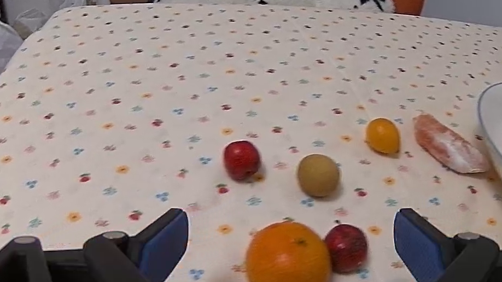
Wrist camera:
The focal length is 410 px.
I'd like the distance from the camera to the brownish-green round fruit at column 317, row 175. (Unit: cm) About 24.2 cm.
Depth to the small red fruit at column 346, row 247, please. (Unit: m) Maybe 0.202 m.
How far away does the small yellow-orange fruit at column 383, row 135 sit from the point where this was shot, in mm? 290 mm.
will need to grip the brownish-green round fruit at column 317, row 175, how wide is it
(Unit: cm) About 2.7 cm, judging by the image.
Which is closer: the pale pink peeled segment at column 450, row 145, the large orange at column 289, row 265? The large orange is nearer the lens.
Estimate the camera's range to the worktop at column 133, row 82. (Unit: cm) The worktop at column 133, row 82 sits about 32.8 cm away.
